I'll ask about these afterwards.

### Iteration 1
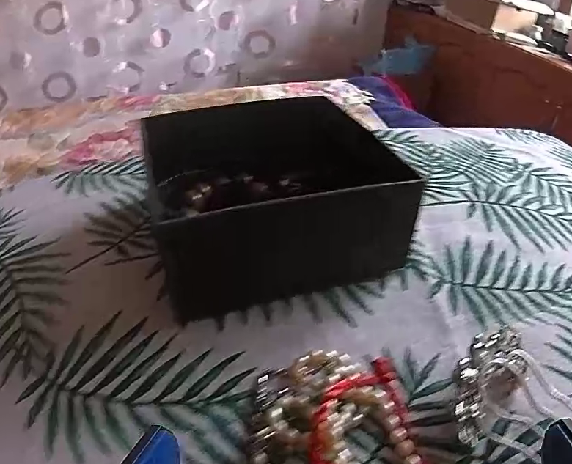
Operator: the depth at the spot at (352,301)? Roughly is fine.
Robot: 22 cm, roughly.
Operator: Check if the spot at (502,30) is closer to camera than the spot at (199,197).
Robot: nope
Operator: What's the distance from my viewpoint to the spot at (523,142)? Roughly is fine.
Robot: Roughly 43 cm from the viewpoint.

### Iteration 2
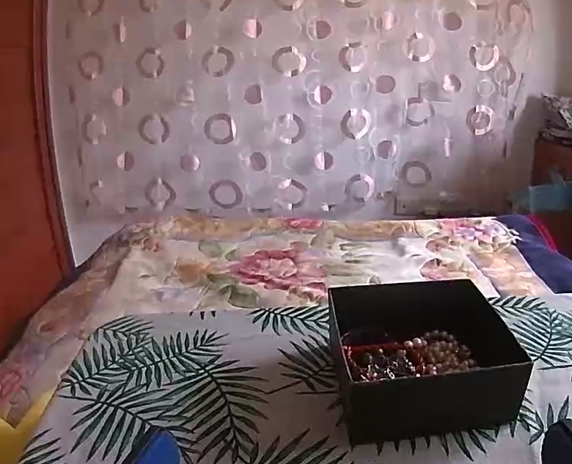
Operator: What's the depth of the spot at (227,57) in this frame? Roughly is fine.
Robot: Its depth is about 201 cm.
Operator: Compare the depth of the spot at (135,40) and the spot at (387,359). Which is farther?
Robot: My answer is the spot at (135,40).
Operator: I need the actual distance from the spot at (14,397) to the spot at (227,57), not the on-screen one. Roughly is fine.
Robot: Estimated: 175 cm.
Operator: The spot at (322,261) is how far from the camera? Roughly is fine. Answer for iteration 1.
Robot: Depth: 22 cm.
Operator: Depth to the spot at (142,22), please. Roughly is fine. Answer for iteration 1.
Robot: Maybe 179 cm.
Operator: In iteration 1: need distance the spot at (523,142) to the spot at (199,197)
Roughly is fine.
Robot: That's roughly 35 cm.
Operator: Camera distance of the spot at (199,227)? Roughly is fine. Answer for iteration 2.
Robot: Around 149 cm.
